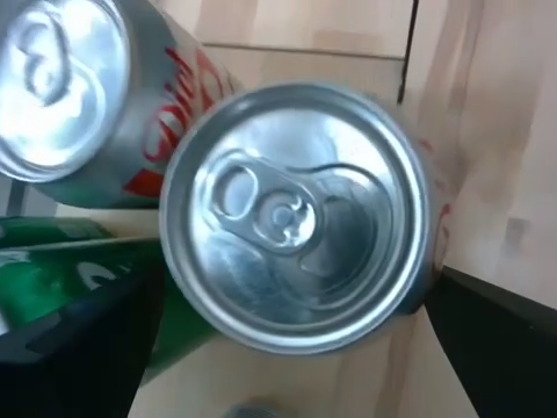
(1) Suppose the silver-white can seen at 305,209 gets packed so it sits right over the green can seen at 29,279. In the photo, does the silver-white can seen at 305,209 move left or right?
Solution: Left.
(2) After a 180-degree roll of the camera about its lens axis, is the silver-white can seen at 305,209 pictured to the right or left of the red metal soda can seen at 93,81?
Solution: Left.
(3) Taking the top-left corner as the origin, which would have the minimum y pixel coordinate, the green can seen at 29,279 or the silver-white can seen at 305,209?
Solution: The silver-white can.
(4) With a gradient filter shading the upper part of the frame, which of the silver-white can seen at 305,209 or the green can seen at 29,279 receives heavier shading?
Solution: The silver-white can.
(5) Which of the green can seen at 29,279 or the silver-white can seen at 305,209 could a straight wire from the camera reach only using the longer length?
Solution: The green can.
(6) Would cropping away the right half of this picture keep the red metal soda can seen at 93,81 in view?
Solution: Yes.
